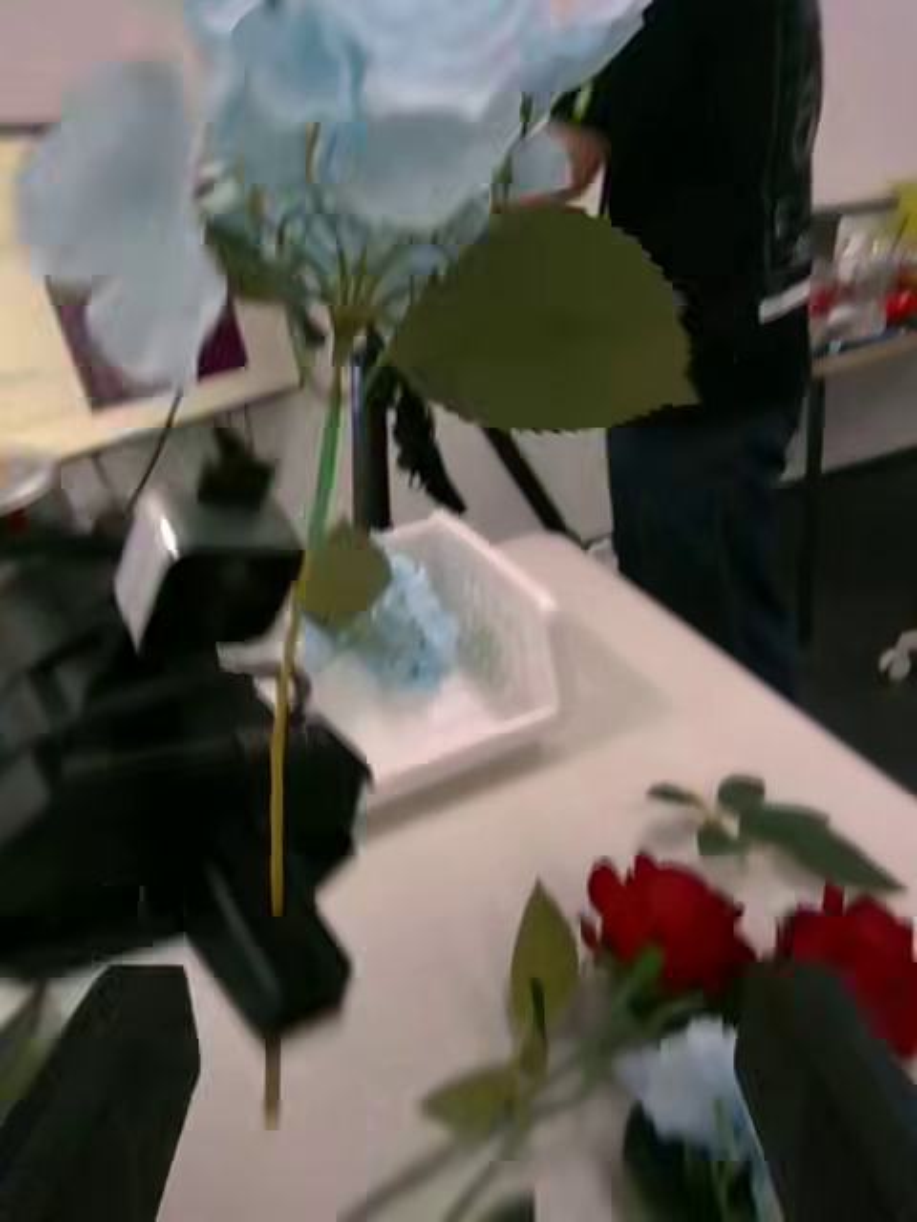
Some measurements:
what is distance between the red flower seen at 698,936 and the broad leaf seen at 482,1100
0.140 meters
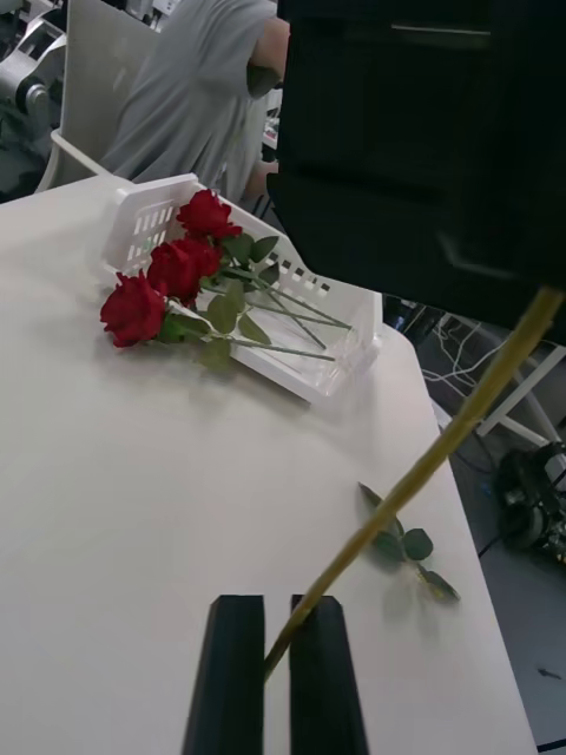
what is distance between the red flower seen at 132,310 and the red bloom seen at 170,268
0.111 meters
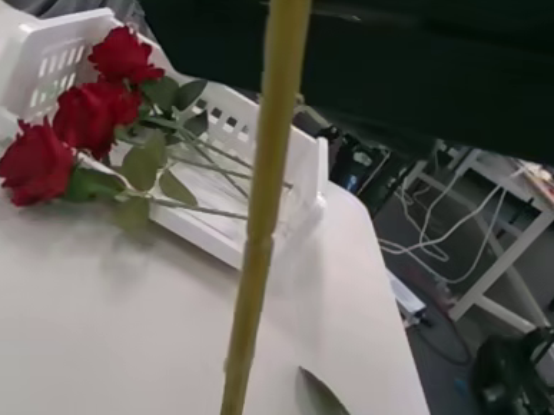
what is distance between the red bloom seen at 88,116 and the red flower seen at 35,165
0.112 meters
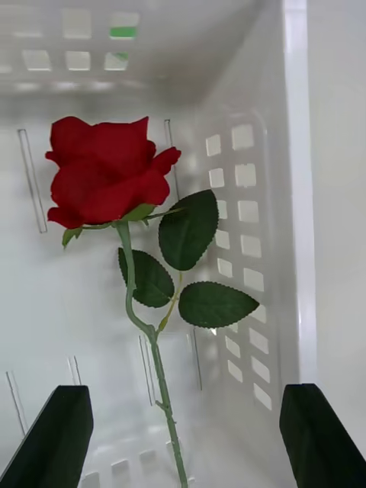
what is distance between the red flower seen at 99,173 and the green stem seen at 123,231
0.045 meters
